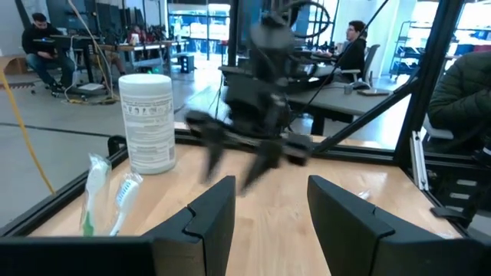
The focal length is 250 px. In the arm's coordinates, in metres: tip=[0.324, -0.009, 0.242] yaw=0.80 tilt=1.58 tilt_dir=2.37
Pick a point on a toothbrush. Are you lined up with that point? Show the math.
Toothbrush: pixel (128, 191)
Going straight down, the gripper lands: below the image
Offset right in the image ≈ -0.118 m
Offset up in the image ≈ 0.107 m
Image right, in the arm's axes = (cos(yaw), sin(yaw)) = (cos(0.80), sin(0.80)) = (0.697, 0.717)
Image up, in the arm's axes = (-sin(yaw), cos(yaw)) = (-0.717, 0.697)
Move = offset right × image right + offset up × image up = -0.118 × (0.697, 0.717) + 0.107 × (-0.717, 0.697) = (-0.159, -0.010) m
New position = tip + move = (0.324, -0.009) + (-0.159, -0.010) = (0.165, -0.019) m
Length of the move = √((-0.159)² + (-0.010)²) = 0.159 m
Lined up (within 0.02 m)? 0.159 ≥ 0.02, so no
